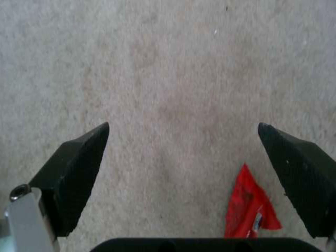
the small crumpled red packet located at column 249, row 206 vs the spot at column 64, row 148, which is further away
small crumpled red packet located at column 249, row 206
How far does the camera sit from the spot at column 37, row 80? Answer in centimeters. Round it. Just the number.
23
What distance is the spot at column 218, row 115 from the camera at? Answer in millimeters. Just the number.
208
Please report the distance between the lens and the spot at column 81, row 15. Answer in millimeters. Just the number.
240
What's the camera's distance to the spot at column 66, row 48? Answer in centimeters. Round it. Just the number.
23
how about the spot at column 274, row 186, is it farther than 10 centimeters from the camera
Yes.
